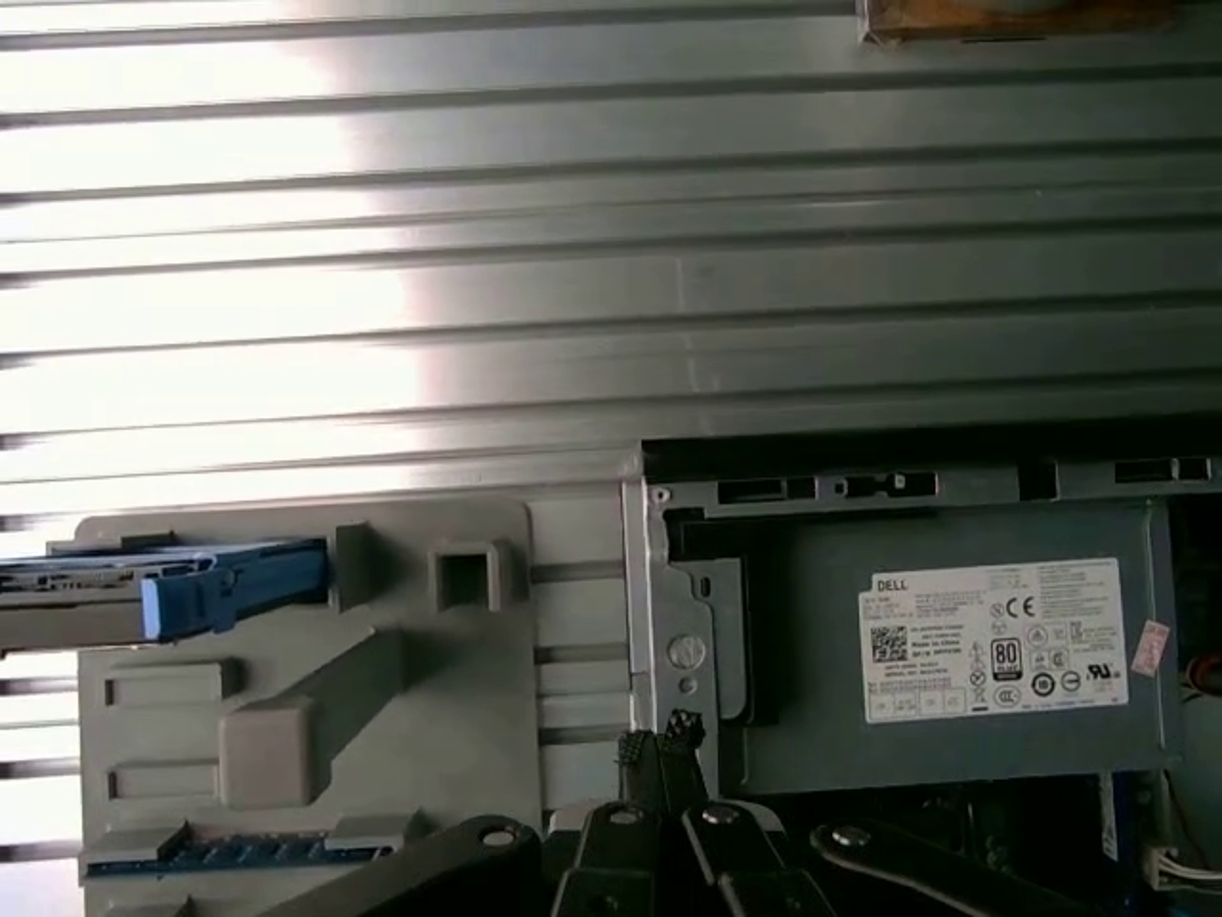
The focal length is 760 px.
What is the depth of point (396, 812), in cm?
35.6
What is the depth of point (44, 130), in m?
0.370
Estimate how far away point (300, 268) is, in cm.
37.0
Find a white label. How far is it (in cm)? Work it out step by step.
Position in the image: (1020, 639)
Edge pixels: (861, 649), (1124, 632)
Span in pixels = √((1124 − 861)² + (649 − 632)²) = 264 px
Physical span ≈ 7.7 cm
Distance from the camera = focal length × physical span ÷ span in pixels = 760 × 7.7 ÷ 264 = 22.2 cm
